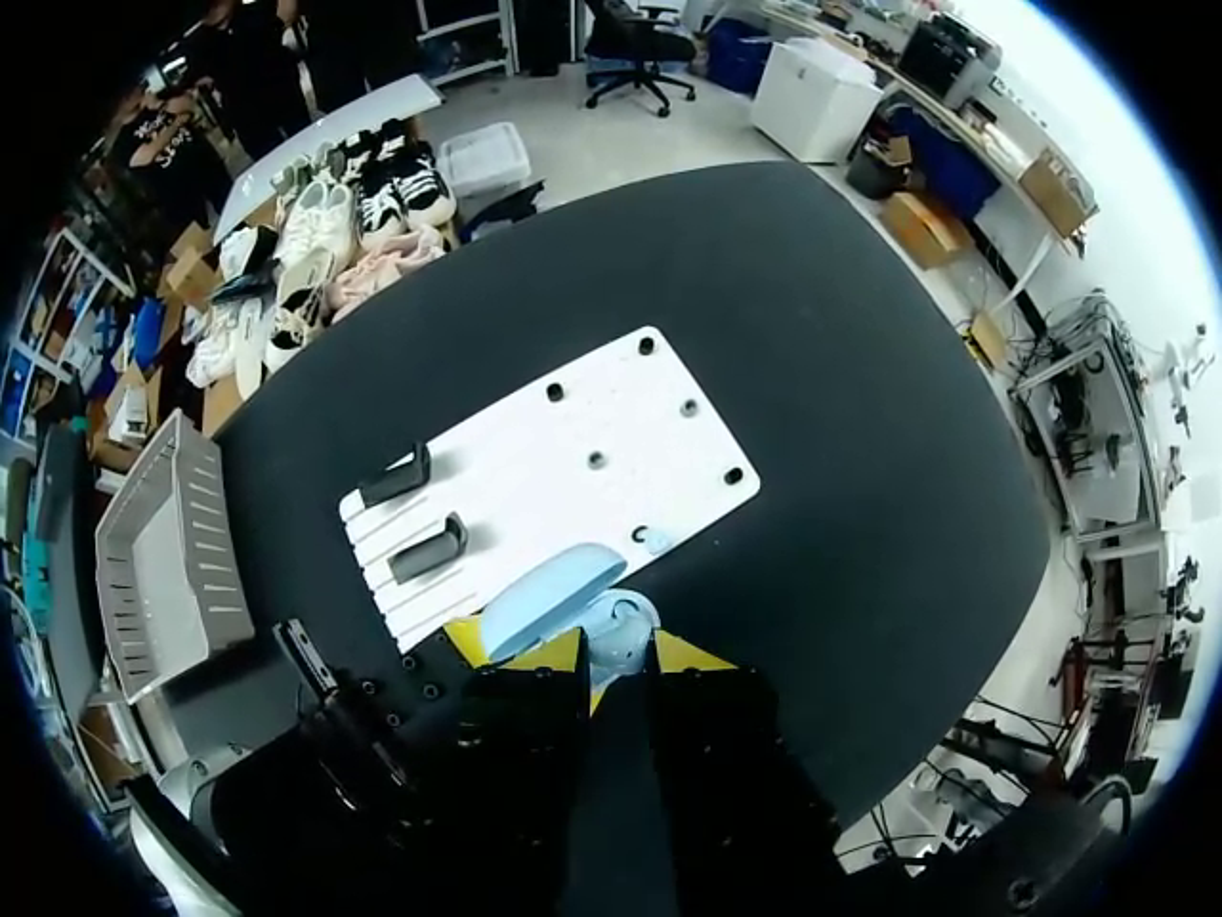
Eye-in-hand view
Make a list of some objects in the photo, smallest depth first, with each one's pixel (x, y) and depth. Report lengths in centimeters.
1. white plastic board: [619, 447], 29.2 cm
2. white sneaker: [335, 226], 55.0 cm
3. black and white sneaker: [380, 209], 56.4 cm
4. black and white sneaker: [424, 193], 57.8 cm
5. clear plastic bin: [484, 165], 100.6 cm

